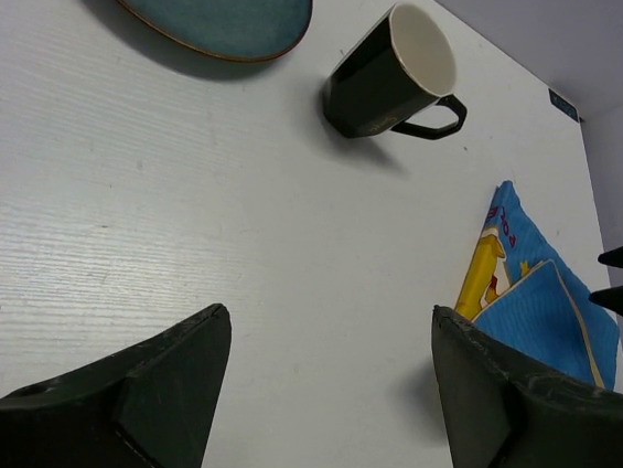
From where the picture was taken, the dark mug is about 336 mm away.
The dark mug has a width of 120 mm.
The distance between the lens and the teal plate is 364 mm.
